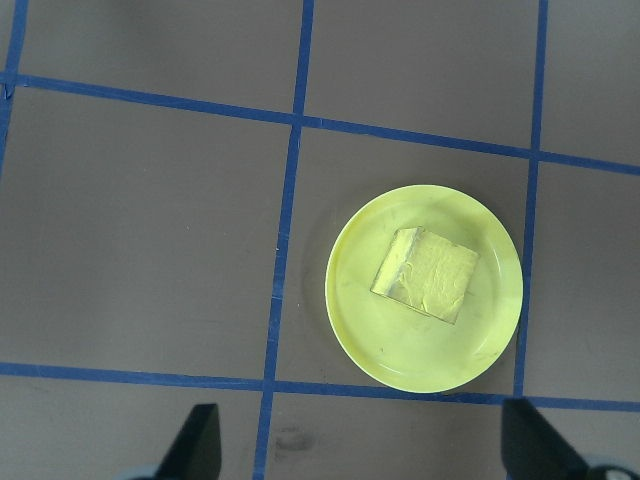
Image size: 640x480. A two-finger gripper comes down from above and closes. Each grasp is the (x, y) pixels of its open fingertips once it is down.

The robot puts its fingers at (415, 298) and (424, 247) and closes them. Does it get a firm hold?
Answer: No

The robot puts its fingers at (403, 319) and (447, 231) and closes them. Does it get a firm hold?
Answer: Yes

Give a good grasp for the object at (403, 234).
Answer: [[402, 319], [441, 229]]

